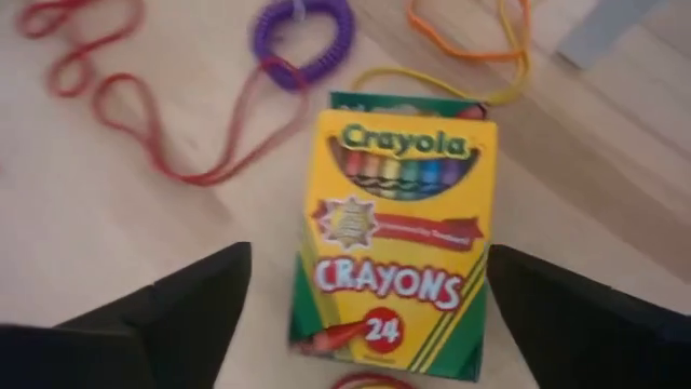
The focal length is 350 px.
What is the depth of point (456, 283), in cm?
12.7
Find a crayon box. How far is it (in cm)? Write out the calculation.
Pixel: (400, 249)
Edges: (382, 367), (413, 97)
Apparent size = √((413 − 382)² + (367 − 97)²) = 272 px
Physical size ≈ 10.9 cm
Depth = focal length × physical size / apparent size = 350 × 10.9 / 272 = 14.0 cm
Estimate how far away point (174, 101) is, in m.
0.183
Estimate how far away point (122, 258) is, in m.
0.175
